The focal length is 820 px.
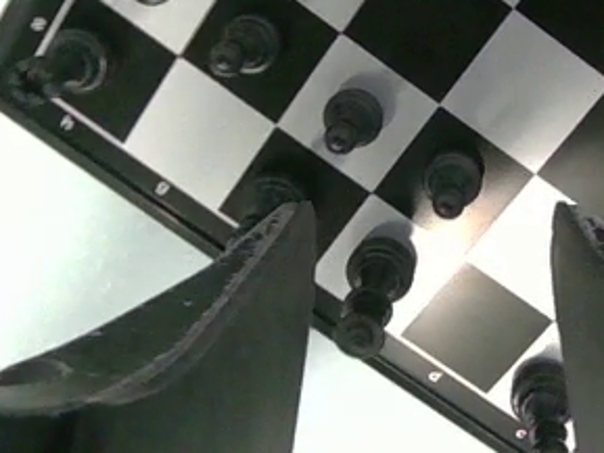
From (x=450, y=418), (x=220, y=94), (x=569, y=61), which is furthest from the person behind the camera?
(x=450, y=418)

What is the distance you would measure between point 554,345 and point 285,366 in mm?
133

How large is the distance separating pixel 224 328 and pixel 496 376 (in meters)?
0.162

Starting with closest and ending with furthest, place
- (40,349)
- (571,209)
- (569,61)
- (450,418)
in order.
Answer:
(571,209) → (569,61) → (450,418) → (40,349)

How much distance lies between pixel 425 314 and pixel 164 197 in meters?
0.081

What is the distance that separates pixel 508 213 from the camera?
21.6 cm

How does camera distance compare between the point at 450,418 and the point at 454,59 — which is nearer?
the point at 454,59

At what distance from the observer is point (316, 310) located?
0.244 metres

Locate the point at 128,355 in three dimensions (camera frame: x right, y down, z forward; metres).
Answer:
(-0.017, 0.012, 0.086)

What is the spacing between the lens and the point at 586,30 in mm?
191

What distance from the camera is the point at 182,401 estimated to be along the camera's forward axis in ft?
0.249

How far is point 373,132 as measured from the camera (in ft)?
0.694

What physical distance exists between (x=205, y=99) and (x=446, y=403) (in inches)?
4.41

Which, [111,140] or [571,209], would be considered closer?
[571,209]

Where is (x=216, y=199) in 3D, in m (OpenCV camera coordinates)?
(-0.023, -0.008, 0.236)

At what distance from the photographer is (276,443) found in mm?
117

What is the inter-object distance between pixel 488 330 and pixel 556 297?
100 mm

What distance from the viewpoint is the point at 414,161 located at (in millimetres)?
217

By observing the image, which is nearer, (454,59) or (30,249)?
(454,59)

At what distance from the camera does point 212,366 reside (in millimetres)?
85

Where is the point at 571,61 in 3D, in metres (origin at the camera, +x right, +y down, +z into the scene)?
(0.067, -0.041, 0.195)

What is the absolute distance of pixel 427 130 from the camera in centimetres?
21.2

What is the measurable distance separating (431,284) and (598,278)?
13.0cm
